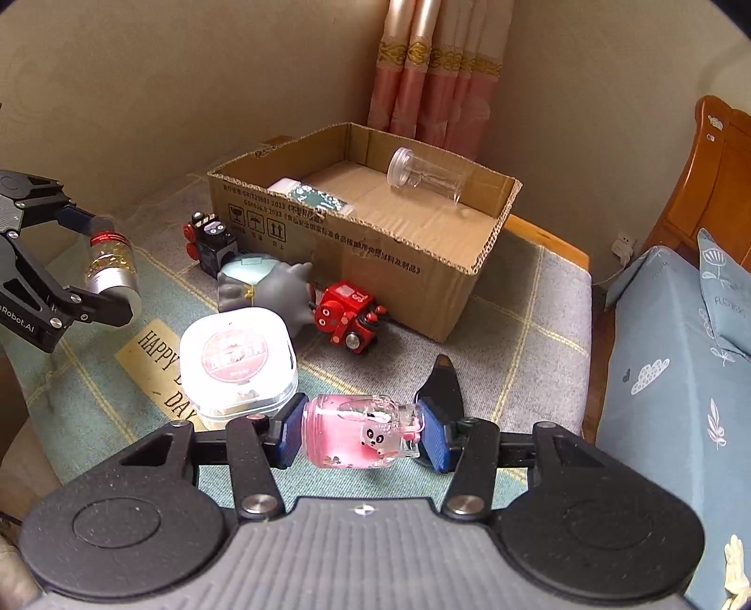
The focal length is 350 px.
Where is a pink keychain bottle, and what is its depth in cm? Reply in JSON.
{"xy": [356, 431], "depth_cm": 12.3}
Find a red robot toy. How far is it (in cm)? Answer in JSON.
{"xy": [348, 320], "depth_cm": 23.5}
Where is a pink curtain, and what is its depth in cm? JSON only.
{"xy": [432, 69], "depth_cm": 61.8}
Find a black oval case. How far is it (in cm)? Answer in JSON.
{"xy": [440, 380], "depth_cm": 24.6}
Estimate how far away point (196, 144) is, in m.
0.427
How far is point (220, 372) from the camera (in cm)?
19.6
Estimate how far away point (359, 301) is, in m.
0.259
